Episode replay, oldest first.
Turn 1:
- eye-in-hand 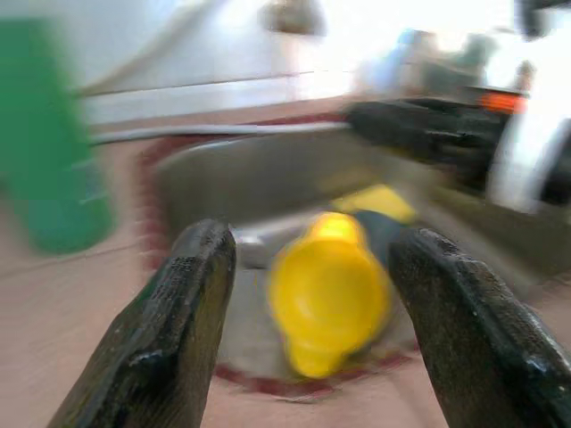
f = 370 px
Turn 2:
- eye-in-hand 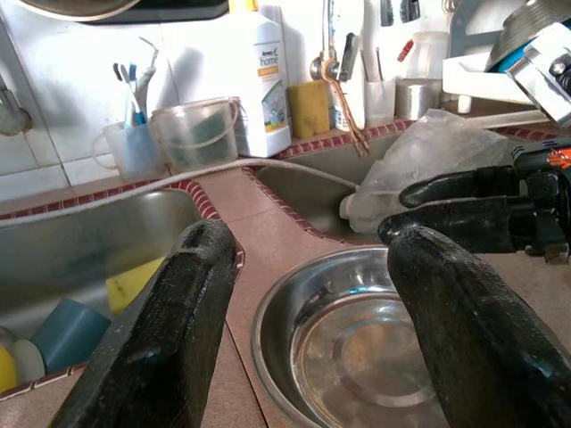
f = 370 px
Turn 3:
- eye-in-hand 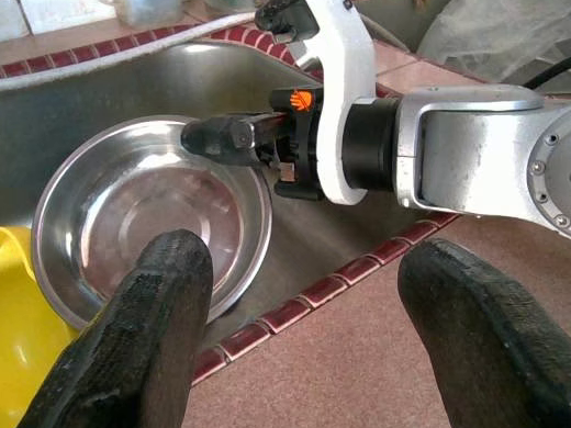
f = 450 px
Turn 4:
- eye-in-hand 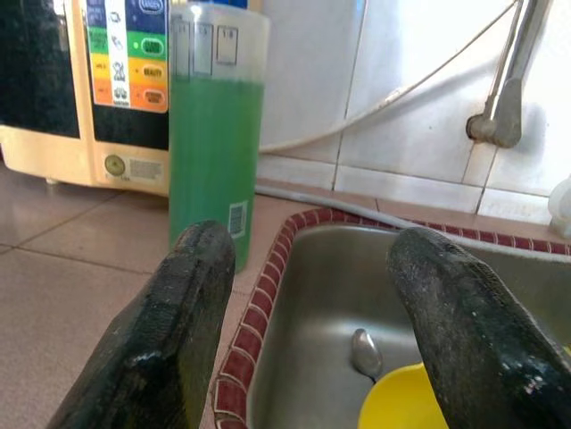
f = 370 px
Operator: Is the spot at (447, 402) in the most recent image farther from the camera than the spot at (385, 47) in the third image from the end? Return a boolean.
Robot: false
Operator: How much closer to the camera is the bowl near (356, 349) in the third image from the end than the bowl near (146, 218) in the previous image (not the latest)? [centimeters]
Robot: 8.7 cm
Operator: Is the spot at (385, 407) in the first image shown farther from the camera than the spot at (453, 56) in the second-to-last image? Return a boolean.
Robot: false
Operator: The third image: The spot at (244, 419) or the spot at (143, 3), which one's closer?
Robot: the spot at (244, 419)
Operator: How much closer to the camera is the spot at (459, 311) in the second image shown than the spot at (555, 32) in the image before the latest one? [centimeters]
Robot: 47.8 cm
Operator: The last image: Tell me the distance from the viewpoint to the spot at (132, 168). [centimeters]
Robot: about 31.8 cm
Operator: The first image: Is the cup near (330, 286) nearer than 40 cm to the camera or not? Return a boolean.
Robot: true
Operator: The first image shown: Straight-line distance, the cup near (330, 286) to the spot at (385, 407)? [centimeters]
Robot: about 17.8 cm
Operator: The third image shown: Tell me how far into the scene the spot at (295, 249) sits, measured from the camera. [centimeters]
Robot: about 41.5 cm
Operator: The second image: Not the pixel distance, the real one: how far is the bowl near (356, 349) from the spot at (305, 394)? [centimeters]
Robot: about 4.2 cm
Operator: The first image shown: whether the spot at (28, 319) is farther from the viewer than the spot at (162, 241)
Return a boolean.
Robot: false
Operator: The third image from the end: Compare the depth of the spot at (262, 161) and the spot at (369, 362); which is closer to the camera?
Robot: the spot at (369, 362)
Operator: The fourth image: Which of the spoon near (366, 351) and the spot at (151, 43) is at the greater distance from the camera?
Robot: the spoon near (366, 351)
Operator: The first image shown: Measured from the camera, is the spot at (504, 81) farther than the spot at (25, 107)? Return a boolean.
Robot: true
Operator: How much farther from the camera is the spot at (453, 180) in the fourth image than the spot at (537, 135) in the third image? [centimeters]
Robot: 28.8 cm
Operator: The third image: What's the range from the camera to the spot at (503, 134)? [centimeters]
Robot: about 17.7 cm
